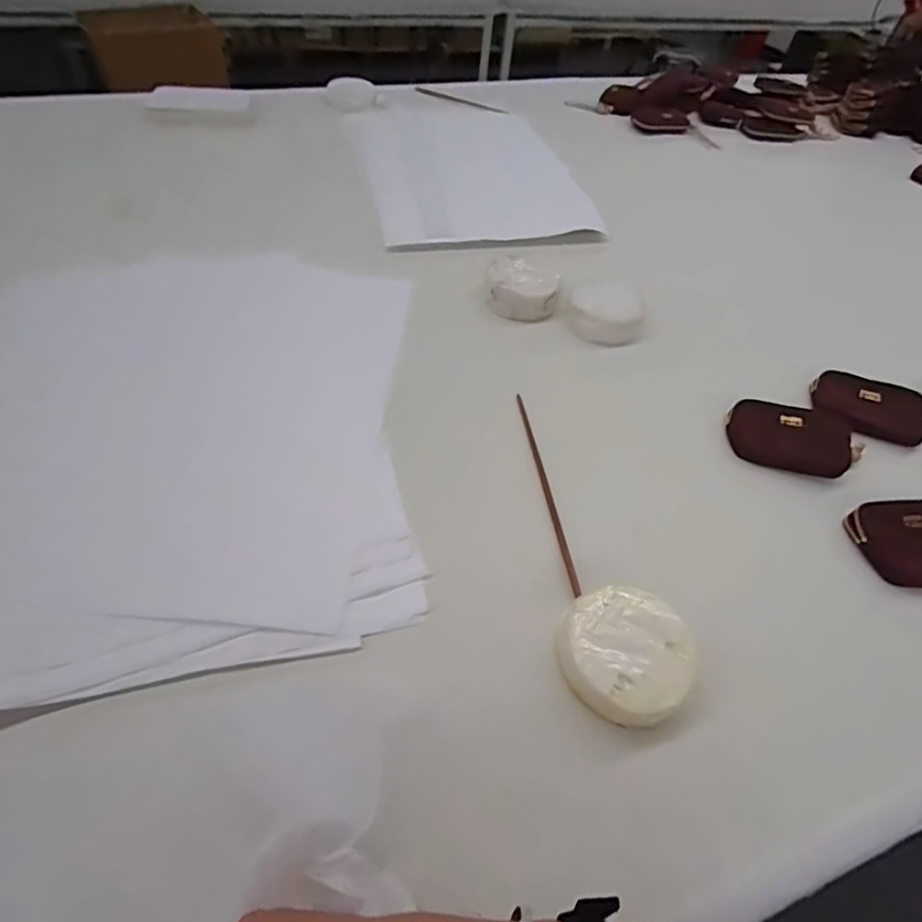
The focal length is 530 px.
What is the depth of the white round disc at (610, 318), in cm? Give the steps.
Opposite edges: (566, 314), (644, 314)
Actual span ≈ 10.0 cm
Span in pixels = 644 - 566 = 78 px
Depth = focal length · actual span / span in pixels = 530 · 10.0 / 78 = 67.9 cm
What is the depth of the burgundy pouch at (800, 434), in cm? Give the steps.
Opposite edges: (725, 428), (860, 452)
Actual span ≈ 14.6 cm
Span in pixels = √((860 - 725)² + (452 - 428)²) = 137 px
Depth = focal length · actual span / span in pixels = 530 · 14.6 / 137 = 56.5 cm
